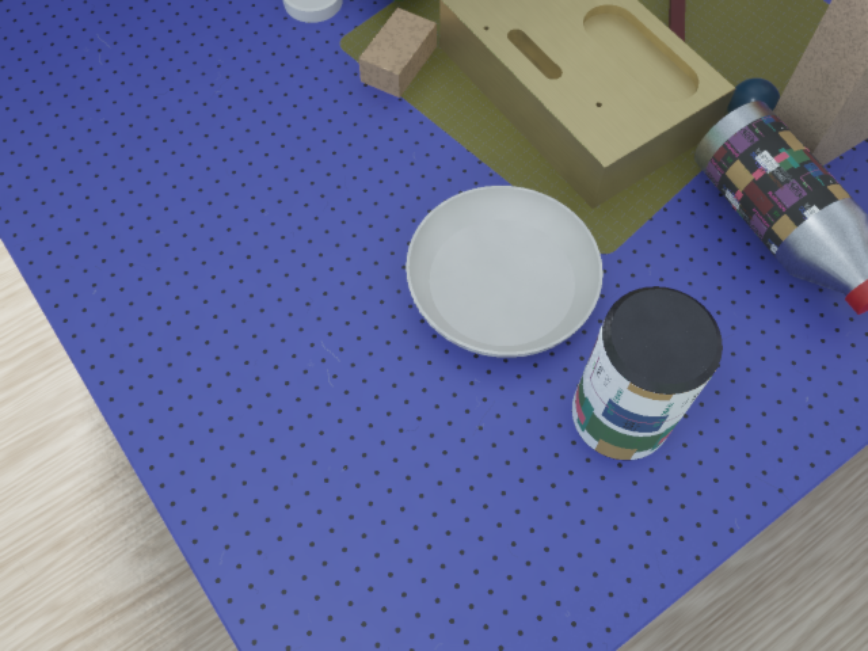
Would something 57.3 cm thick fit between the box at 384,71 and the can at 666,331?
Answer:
no
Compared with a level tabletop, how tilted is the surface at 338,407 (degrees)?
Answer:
0°
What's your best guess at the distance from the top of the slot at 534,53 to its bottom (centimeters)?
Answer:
1.6 cm
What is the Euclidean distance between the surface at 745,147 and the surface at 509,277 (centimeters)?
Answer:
19.0 cm
